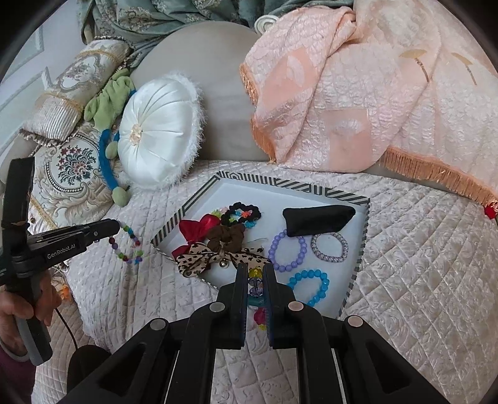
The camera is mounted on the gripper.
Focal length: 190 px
Q1. teleop here, will the black pouch at (317, 219) fit between the pads at 3 in open?
1) Yes 2) No
A1. 1)

Q2. Depth of the leopard bow at (199, 259) from the viewer?
1) 10.5 in 2) 15.3 in
A2. 1)

Q3. How far does the black pouch at (317, 219) lie from the point of view of this shot?
1) 5.2 in 2) 10.7 in
A3. 2)

